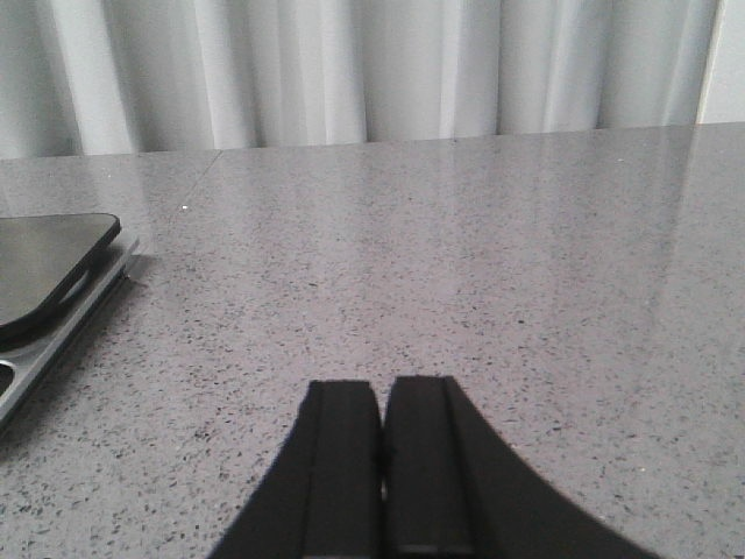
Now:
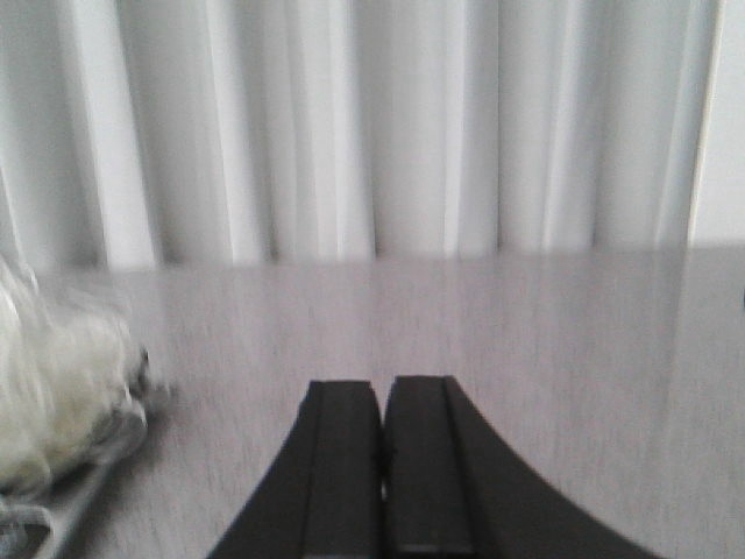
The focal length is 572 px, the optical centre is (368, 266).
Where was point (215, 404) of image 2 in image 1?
[196, 272]
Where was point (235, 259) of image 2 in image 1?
[217, 140]
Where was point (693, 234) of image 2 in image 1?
[702, 113]
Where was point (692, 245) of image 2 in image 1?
[701, 121]
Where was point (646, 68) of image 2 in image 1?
out of view
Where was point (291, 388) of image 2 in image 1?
[276, 256]
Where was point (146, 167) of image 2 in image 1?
[113, 35]
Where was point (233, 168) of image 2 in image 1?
[209, 36]
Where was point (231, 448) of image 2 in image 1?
[212, 311]
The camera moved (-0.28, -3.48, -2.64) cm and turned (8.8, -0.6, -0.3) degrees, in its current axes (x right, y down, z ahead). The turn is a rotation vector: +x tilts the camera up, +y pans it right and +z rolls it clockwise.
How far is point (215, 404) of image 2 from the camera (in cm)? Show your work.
Match in image 1: (196, 272)
Lens distortion: small
Corrected for the turn = (196, 272) rotated by (-8.8, 0.6, 0.3) degrees = (200, 360)
Parallax in y = 360 − 404 = -44 px
Pixels from centre = 360 − 266 = 94 px
Depth = (focal length × move down − pixels from centre × move ahead) / parallax = (572 × (-3.48) − 94 × (-2.64)) / (-44) = (-1990.56 − (-248.16)) / (-44) = -1742.4 / (-44) = 39.6 cm
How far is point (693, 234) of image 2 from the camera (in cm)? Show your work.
Match in image 1: (702, 113)
Lens distortion: small
Corrected for the turn = (702, 113) rotated by (-8.8, 0.6, 0.3) degrees = (701, 205)
Parallax in y = 205 − 234 = -29 px
Pixels from centre = 205 − 266 = -61 px
Depth = (focal length × move down − pixels from centre × move ahead) / parallax = (572 × (-3.48) − (-61) × (-2.64)) / (-29) = (-1990.56 − 161.04) / (-29) = -2151.6 / (-29) = 74.2 cm
